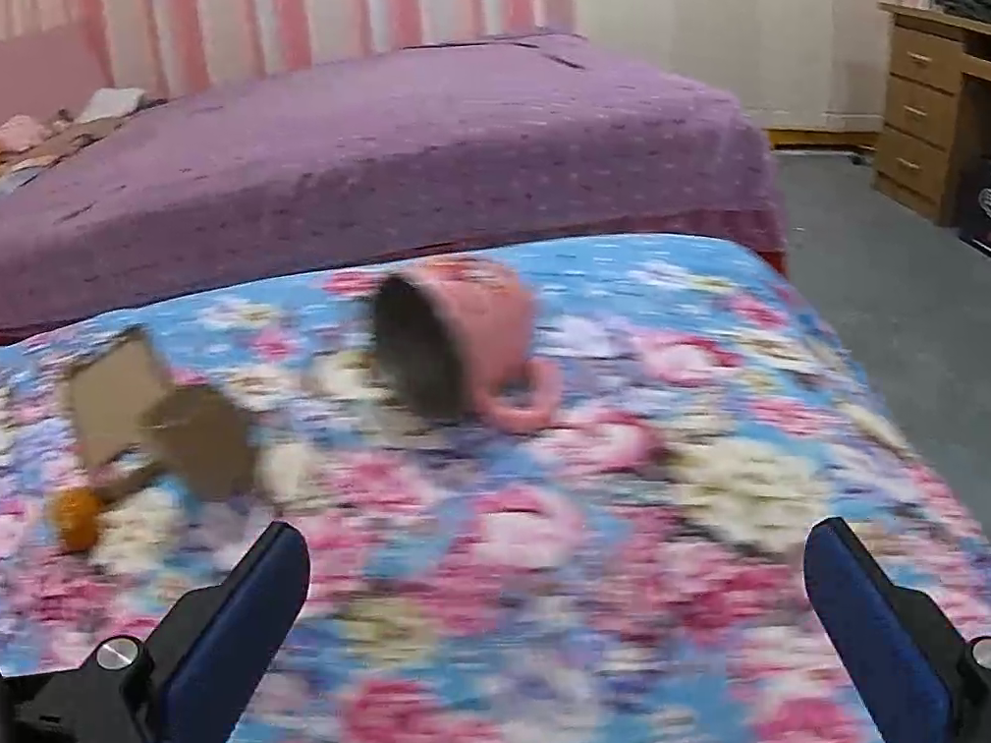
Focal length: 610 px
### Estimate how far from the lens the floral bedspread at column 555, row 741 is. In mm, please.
around 171 millimeters

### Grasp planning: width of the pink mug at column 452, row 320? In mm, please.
around 83 millimeters

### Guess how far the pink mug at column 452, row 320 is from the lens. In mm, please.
around 269 millimeters

